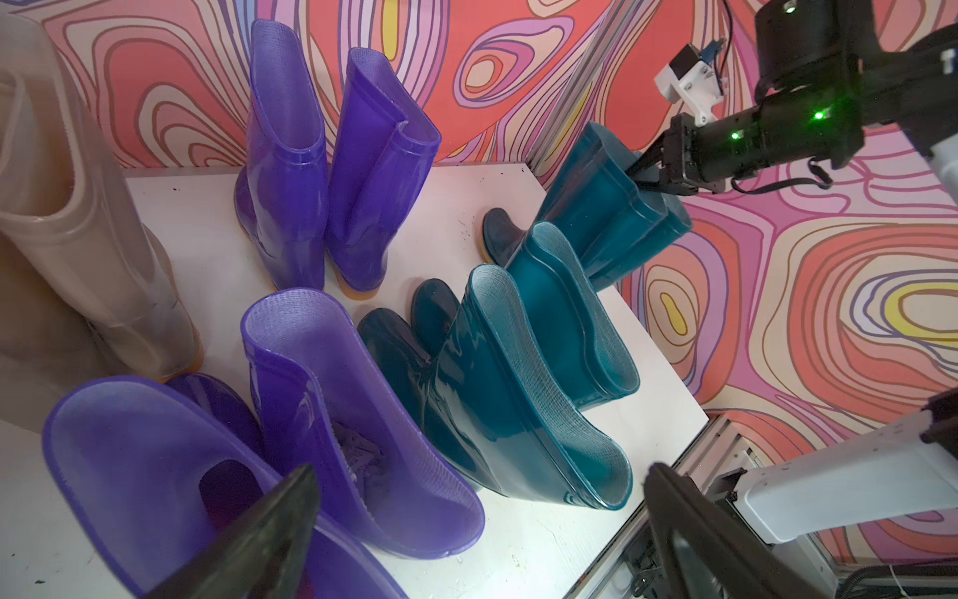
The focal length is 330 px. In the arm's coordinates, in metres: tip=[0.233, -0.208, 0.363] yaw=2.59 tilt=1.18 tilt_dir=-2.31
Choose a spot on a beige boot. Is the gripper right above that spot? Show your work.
Beige boot: pixel (144, 327)
Spot straight below the gripper: (341, 551)
Error right in the image ≈ -0.196 m
Error up in the image ≈ 0.128 m
Image right, in the arm's axes = (cos(yaw), sin(yaw)) = (cos(2.59), sin(2.59)) = (-0.852, 0.524)
Image up, in the arm's axes = (-sin(yaw), cos(yaw)) = (-0.524, -0.852)
Move = error right × image right + error up × image up = -0.196 × (-0.852, 0.524) + 0.128 × (-0.524, -0.852) = (0.100, -0.212) m
Goal = tip + move = (0.233, -0.208) + (0.100, -0.212) = (0.333, -0.420) m
Length of the move = √(0.100² + (-0.212)²) = 0.234 m
Lined up (within 0.02 m)? 0.234 ≥ 0.02, so no
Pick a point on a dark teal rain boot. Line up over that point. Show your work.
Dark teal rain boot: pixel (480, 394)
Spot straight below the gripper: (341, 551)
Error right in the image ≈ 0.054 m
Error up in the image ≈ 0.079 m
Image right, in the arm's axes = (cos(yaw), sin(yaw)) = (cos(2.59), sin(2.59)) = (-0.852, 0.524)
Image up, in the arm's axes = (-sin(yaw), cos(yaw)) = (-0.524, -0.852)
Move = error right × image right + error up × image up = 0.054 × (-0.852, 0.524) + 0.079 × (-0.524, -0.852) = (-0.087, -0.039) m
Goal = tip + move = (0.233, -0.208) + (-0.087, -0.039) = (0.146, -0.247) m
Length of the move = √((-0.087)² + (-0.039)²) = 0.095 m
Already lined up (within 0.02 m)? 0.095 ≥ 0.02, so no
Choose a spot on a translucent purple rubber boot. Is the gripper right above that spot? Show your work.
Translucent purple rubber boot: pixel (387, 136)
Spot straight below the gripper: (341, 551)
Error right in the image ≈ -0.056 m (measured in the arm's xy plane; from this camera angle, the point appears right of the landing spot)
Error up in the image ≈ 0.303 m
Image right, in the arm's axes = (cos(yaw), sin(yaw)) = (cos(2.59), sin(2.59)) = (-0.852, 0.524)
Image up, in the arm's axes = (-sin(yaw), cos(yaw)) = (-0.524, -0.852)
Move = error right × image right + error up × image up = -0.056 × (-0.852, 0.524) + 0.303 × (-0.524, -0.852) = (-0.111, -0.287) m
Goal = tip + move = (0.233, -0.208) + (-0.111, -0.287) = (0.122, -0.495) m
Length of the move = √((-0.111)² + (-0.287)²) = 0.308 m
Lined up (within 0.02 m)? 0.308 ≥ 0.02, so no
